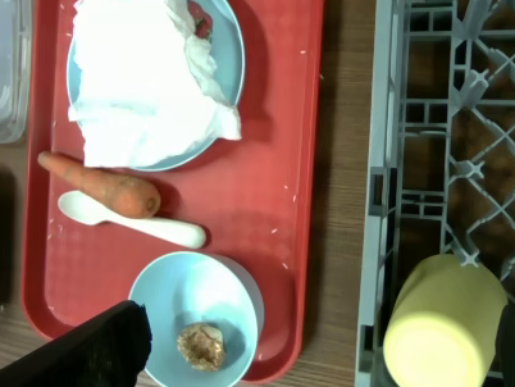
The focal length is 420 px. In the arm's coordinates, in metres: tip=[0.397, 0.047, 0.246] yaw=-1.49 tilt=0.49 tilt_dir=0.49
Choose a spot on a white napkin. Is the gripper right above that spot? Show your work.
White napkin: pixel (151, 108)
Spot straight below the gripper: (375, 235)
Gap right in the picture ≈ -0.193 m
Gap up in the picture ≈ 0.093 m
Picture right, in the arm's axes = (cos(yaw), sin(yaw)) = (cos(-1.49), sin(-1.49)) = (0.081, -0.997)
Picture up, in the arm's axes = (-sin(yaw), cos(yaw)) = (0.997, 0.081)
Move = gap right × picture right + gap up × picture up = -0.193 × (0.081, -0.997) + 0.093 × (0.997, 0.081) = (0.077, 0.200) m
New position = tip + move = (0.397, 0.047) + (0.077, 0.200) = (0.474, 0.247) m
Length of the move = √(0.077² + 0.200²) = 0.214 m
Lined up (within 0.02 m)? 0.214 ≥ 0.02, so no
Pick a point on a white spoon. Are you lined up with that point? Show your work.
White spoon: pixel (81, 208)
Spot straight below the gripper: (375, 235)
Gap right in the picture ≈ -0.292 m
Gap up in the picture ≈ 0.005 m
Picture right, in the arm's axes = (cos(yaw), sin(yaw)) = (cos(-1.49), sin(-1.49)) = (0.081, -0.997)
Picture up, in the arm's axes = (-sin(yaw), cos(yaw)) = (0.997, 0.081)
Move = gap right × picture right + gap up × picture up = -0.292 × (0.081, -0.997) + 0.005 × (0.997, 0.081) = (-0.019, 0.292) m
New position = tip + move = (0.397, 0.047) + (-0.019, 0.292) = (0.378, 0.339) m
Length of the move = √((-0.019)² + 0.292²) = 0.293 m
Lined up (within 0.02 m)? 0.293 ≥ 0.02, so no
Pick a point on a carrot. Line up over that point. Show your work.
Carrot: pixel (126, 192)
Spot straight below the gripper: (375, 235)
Gap right in the picture ≈ -0.221 m
Gap up in the picture ≈ 0.021 m
Picture right, in the arm's axes = (cos(yaw), sin(yaw)) = (cos(-1.49), sin(-1.49)) = (0.081, -0.997)
Picture up, in the arm's axes = (-sin(yaw), cos(yaw)) = (0.997, 0.081)
Move = gap right × picture right + gap up × picture up = -0.221 × (0.081, -0.997) + 0.021 × (0.997, 0.081) = (0.003, 0.222) m
New position = tip + move = (0.397, 0.047) + (0.003, 0.222) = (0.400, 0.269) m
Length of the move = √(0.003² + 0.222²) = 0.222 m
Already lined up (within 0.02 m)? 0.222 ≥ 0.02, so no
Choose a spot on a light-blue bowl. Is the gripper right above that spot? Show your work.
Light-blue bowl: pixel (228, 41)
Spot straight below the gripper: (375, 235)
Gap right in the picture ≈ -0.136 m
Gap up in the picture ≈ 0.154 m
Picture right, in the arm's axes = (cos(yaw), sin(yaw)) = (cos(-1.49), sin(-1.49)) = (0.081, -0.997)
Picture up, in the arm's axes = (-sin(yaw), cos(yaw)) = (0.997, 0.081)
Move = gap right × picture right + gap up × picture up = -0.136 × (0.081, -0.997) + 0.154 × (0.997, 0.081) = (0.143, 0.148) m
New position = tip + move = (0.397, 0.047) + (0.143, 0.148) = (0.540, 0.195) m
Length of the move = √(0.143² + 0.148²) = 0.206 m
Lined up (within 0.02 m)? 0.206 ≥ 0.02, so no
